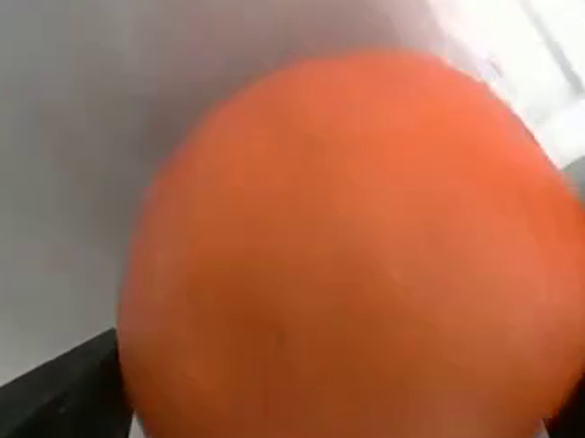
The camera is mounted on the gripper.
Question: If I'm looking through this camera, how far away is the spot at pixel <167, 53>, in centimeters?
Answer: approx. 11.0 cm

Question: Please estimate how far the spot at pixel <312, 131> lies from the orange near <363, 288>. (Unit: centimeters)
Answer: approx. 2.0 cm

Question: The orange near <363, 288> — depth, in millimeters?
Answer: approx. 64 mm

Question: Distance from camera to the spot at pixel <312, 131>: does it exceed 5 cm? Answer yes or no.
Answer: yes

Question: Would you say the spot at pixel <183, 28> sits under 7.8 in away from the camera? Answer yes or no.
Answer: yes

